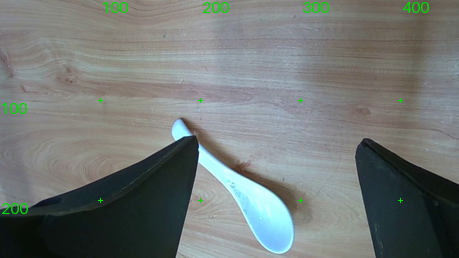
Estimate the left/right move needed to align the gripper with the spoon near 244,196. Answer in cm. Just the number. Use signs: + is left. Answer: +2.6
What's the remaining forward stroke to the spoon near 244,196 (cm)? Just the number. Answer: 2.6
